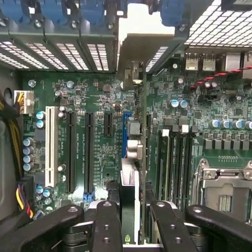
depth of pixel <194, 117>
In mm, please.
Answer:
231
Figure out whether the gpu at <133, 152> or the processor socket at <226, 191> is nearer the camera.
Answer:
gpu
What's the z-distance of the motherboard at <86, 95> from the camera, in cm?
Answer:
22.3
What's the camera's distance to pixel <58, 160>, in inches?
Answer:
8.8
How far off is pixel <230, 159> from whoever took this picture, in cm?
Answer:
23.5
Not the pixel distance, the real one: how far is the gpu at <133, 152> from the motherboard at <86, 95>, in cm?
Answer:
11.1
